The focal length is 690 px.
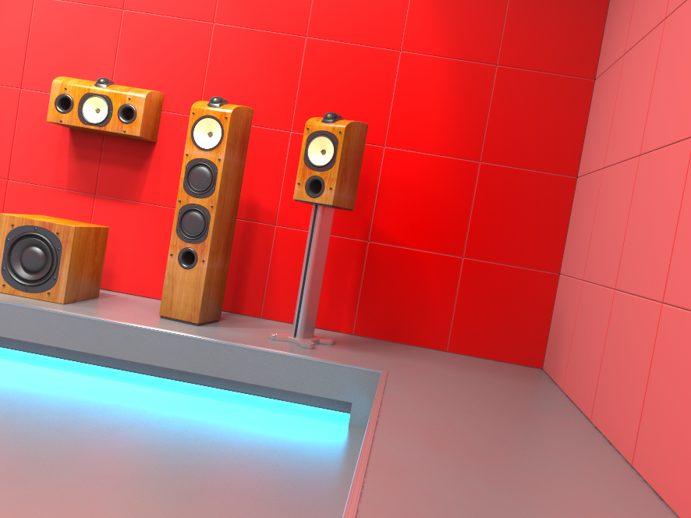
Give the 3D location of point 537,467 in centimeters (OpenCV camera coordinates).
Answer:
(53, 58, 191)

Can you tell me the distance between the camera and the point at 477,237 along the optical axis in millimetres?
3560

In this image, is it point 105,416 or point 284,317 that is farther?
point 284,317

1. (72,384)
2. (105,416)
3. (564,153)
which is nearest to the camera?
(105,416)

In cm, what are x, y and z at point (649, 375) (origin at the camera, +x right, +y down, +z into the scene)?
(91, 35, 204)

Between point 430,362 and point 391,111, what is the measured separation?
1311mm

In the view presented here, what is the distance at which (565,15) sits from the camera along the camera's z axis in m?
3.47

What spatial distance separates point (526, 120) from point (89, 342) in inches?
92.3

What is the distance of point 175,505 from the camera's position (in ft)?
6.18

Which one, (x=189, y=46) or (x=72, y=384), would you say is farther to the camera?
(x=189, y=46)

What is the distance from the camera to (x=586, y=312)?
288cm

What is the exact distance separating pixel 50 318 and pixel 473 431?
6.14ft

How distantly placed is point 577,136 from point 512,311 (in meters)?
0.95

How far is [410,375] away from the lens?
2857 millimetres

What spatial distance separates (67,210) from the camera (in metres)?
3.79

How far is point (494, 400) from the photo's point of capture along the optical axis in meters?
2.65

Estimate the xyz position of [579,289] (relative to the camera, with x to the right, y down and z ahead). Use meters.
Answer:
(1.04, 0.14, 3.05)

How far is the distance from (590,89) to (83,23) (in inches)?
106

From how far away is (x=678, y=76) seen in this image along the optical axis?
2.23 m

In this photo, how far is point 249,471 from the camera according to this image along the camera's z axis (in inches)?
86.9

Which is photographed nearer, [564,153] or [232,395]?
[232,395]

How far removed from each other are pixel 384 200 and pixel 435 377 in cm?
108

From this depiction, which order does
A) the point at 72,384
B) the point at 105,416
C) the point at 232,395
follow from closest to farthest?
the point at 105,416, the point at 72,384, the point at 232,395
